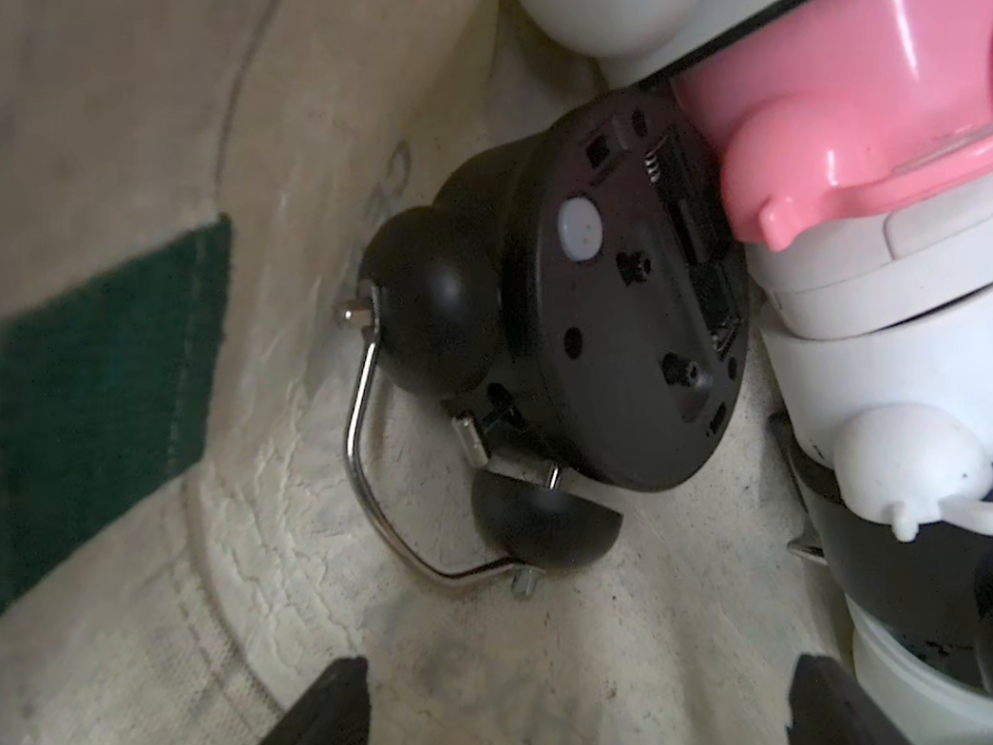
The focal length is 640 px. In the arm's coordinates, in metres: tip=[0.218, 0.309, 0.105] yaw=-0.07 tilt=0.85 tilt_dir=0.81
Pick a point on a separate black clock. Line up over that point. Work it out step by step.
Separate black clock: at (615, 317)
Going straight down, the gripper lands at: (439, 598)
Offset right in the picture ≈ 0.023 m
Offset up in the picture ≈ 0.056 m
Picture right, in the arm's axes = (cos(yaw), sin(yaw)) = (cos(-0.07), sin(-0.07)) = (0.998, -0.070)
Picture up, in the arm's axes = (-sin(yaw), cos(yaw)) = (0.070, 0.998)
Move = offset right * picture right + offset up * picture up = 0.023 * (0.998, -0.070) + 0.056 * (0.070, 0.998) = (0.027, 0.054) m
Goal = tip + move = (0.218, 0.309) + (0.027, 0.054) = (0.245, 0.363) m
Length of the move = sqrt(0.027^2 + 0.054^2) = 0.060 m
Lined up to begin with (within 0.02 m)? 0.060 >= 0.02, so no
